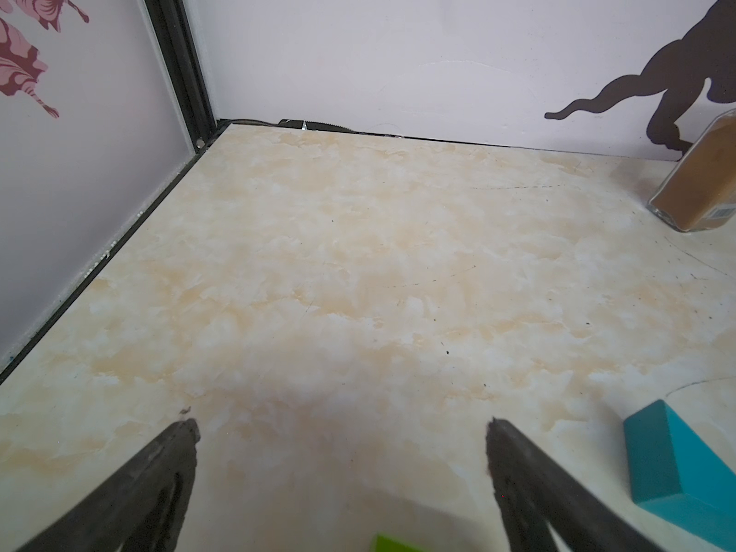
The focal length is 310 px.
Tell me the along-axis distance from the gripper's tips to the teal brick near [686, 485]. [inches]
0.5 inches.
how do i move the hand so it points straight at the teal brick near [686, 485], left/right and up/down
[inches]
Right 5.8 inches, down 1.9 inches.
